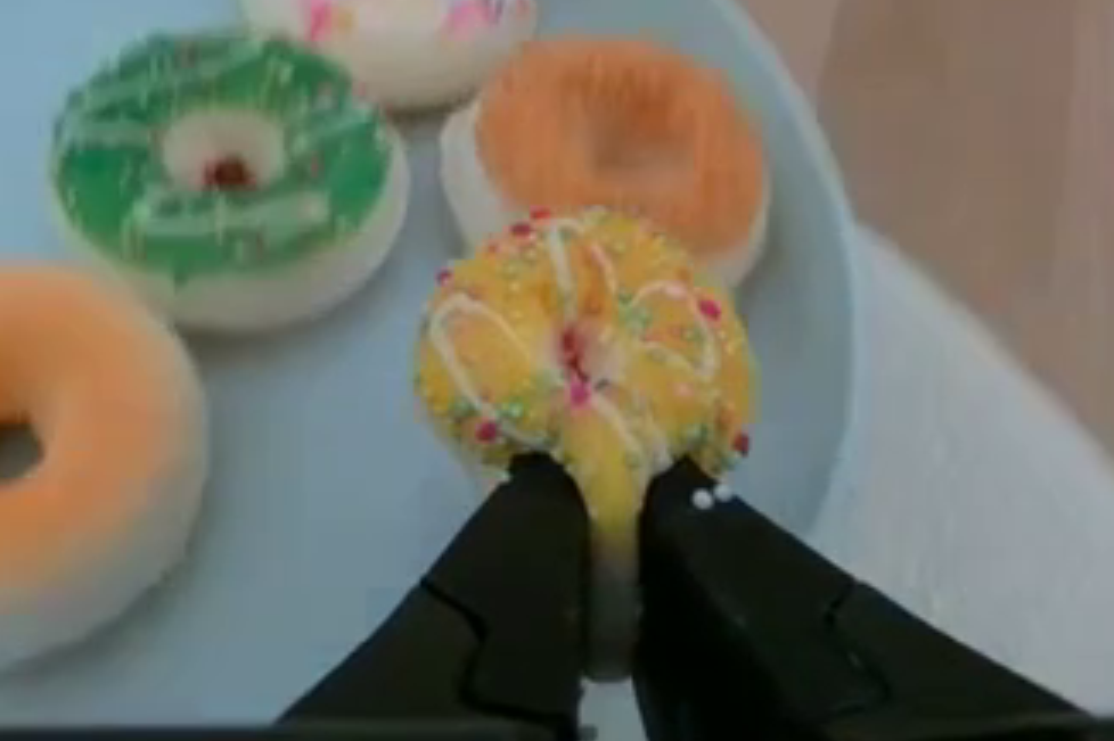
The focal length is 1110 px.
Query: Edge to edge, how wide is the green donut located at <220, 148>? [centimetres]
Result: approx. 4.7 cm
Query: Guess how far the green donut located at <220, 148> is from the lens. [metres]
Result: approx. 0.160 m
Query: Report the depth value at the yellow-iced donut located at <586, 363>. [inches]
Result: approx. 4.2 in
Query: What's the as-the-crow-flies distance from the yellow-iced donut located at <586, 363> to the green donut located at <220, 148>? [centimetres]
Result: approx. 7.6 cm
